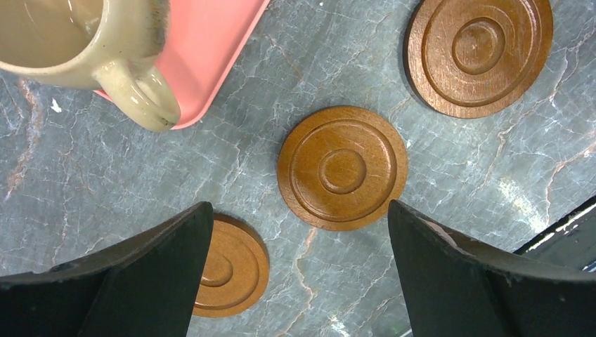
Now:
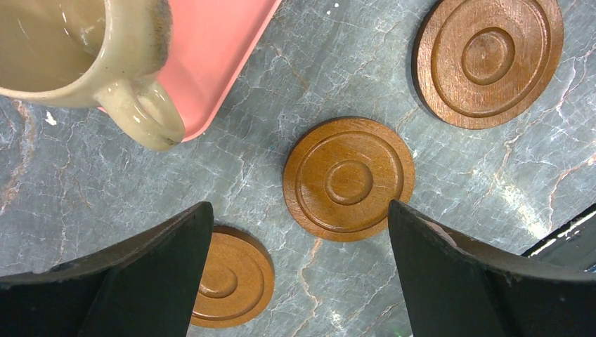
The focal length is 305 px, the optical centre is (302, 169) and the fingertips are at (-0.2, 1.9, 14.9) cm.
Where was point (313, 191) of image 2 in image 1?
[307, 179]
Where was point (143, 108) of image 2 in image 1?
[139, 88]
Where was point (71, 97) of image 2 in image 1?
[71, 75]
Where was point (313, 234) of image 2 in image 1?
[308, 223]
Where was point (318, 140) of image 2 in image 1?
[312, 127]
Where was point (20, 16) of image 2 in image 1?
[28, 4]
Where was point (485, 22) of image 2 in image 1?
[474, 12]
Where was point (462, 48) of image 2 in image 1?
[453, 37]
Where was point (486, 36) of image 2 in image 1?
[475, 26]
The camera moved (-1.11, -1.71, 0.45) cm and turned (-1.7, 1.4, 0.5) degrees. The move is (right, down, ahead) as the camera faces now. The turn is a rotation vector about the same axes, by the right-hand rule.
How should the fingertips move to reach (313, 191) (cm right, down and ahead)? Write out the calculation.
In image 1: (307, 179)
Lens distortion: small
Corrected for the turn = (307, 179) rotated by (1.7, -1.4, -0.5) degrees = (300, 170)
Disparity in y = 170 - 191 = -21 px
Pixels from centre = 170 - 169 = 1 px
Depth = (focal length * move down - pixels from centre * move ahead) / disparity = (305 * (-1.71) - 1 * 0.45) / (-21) = (-521.55 - 0.45) / (-21) = -522 / (-21) = 24.9 cm
Right of the camera = (x - centre x) * depth / focal length = (313 - 302) * 24.9 / 305 = 0.9 cm
Down from the camera = (y - centre y) * depth / focal length = (191 - 169) * 24.9 / 305 = 1.8 cm
From the fingertips = (right, down, depth) - fingertips = (0.9, 1.8, 24.9) - (-0.2, 1.9, 14.9) = (1.1, -0.1, 10.0) cm
If I closed now, would that point be between the fingertips? no
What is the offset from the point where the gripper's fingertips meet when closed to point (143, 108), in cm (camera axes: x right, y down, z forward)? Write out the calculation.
In image 1: (139, 88)
Lens distortion: small
Corrected for the turn = (139, 88) rotated by (1.7, -1.4, -0.5) degrees = (127, 79)
Disparity in y = 79 - 108 = -29 px
Pixels from centre = 79 - 169 = -90 px
Depth = (focal length * move down - pixels from centre * move ahead) / disparity = (305 * (-1.71) - (-90) * 0.45) / (-29) = (-521.55 - (-40.5)) / (-29) = -481.05 / (-29) = 16.6 cm
Right of the camera = (x - centre x) * depth / focal length = (143 - 302) * 16.6 / 305 = -8.7 cm
Down from the camera = (y - centre y) * depth / focal length = (108 - 169) * 16.6 / 305 = -3.3 cm
From the fingertips = (right, down, depth) - fingertips = (-8.7, -3.3, 16.6) - (-0.2, 1.9, 14.9) = (-8.5, -5.2, 1.7) cm
If I closed now, would that point be between the fingertips? no
